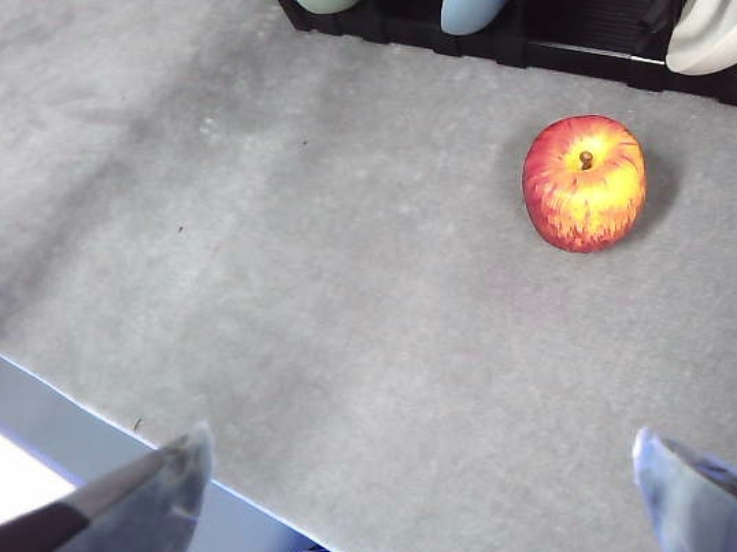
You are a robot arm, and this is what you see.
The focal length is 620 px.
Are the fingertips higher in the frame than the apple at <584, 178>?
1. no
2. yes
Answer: 1
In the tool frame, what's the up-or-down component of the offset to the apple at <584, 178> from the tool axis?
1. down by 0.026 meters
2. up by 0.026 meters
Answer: 2
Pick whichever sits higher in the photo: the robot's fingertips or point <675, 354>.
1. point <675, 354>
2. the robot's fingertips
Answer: 1
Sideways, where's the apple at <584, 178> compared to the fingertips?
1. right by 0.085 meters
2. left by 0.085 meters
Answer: 1
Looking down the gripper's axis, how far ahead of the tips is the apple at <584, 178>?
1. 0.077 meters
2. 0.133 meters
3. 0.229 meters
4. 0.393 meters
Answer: 3
